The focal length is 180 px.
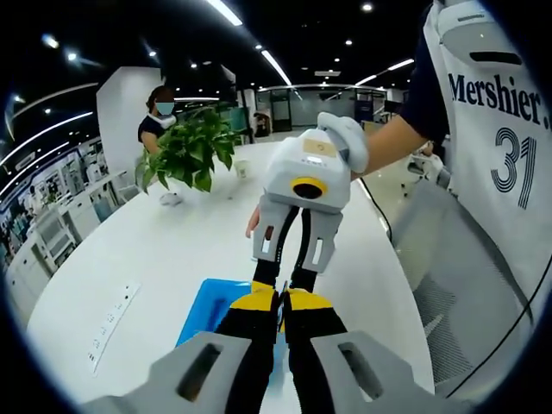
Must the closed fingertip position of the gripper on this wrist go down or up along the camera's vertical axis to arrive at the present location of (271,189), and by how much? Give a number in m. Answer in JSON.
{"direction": "up", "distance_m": 0.075}

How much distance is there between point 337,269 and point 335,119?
0.284 meters

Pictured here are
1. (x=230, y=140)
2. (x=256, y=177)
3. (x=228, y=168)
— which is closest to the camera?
(x=230, y=140)

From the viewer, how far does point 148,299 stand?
276mm

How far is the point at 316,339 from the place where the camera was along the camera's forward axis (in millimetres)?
54

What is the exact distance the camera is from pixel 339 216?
0.177 metres

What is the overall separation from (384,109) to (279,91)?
349.9 cm

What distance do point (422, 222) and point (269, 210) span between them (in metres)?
0.341

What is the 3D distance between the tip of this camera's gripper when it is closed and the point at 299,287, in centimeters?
4.7

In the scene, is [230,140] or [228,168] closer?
[230,140]

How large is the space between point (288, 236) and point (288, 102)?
628.9 cm

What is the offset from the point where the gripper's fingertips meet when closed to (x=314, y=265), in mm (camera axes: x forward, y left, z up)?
(46, -30, 5)

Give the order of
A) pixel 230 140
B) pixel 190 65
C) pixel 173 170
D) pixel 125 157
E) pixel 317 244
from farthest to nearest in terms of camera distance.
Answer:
pixel 190 65, pixel 125 157, pixel 230 140, pixel 173 170, pixel 317 244

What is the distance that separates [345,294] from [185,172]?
1.751 feet

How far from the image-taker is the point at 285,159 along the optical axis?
4.98 inches

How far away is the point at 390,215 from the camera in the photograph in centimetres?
176.4

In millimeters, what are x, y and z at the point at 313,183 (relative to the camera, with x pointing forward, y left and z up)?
(128, -25, 18)

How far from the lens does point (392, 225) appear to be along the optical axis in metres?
0.394

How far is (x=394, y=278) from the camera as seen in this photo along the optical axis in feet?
0.928

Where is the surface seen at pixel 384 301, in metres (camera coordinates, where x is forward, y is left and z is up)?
(0.247, -0.183, -0.162)

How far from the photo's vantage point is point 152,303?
0.270m

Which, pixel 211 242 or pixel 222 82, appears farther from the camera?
pixel 222 82

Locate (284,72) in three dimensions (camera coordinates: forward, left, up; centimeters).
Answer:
(444.1, -17.1, 415.7)

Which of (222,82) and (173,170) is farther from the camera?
(222,82)

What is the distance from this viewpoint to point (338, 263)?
13.64 inches

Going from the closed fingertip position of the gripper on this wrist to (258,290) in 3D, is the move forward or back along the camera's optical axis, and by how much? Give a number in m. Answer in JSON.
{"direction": "forward", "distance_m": 0.041}

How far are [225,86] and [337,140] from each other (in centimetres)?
193.8
